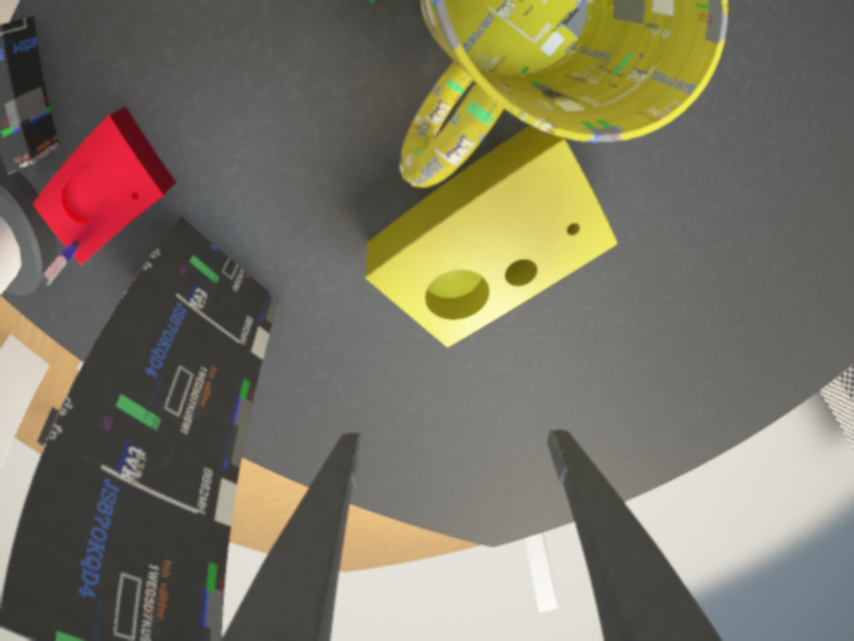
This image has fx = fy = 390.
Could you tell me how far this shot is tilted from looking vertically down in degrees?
44
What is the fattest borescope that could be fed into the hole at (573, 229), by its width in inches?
0.3
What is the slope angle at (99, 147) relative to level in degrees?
0
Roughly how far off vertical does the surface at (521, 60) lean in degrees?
90
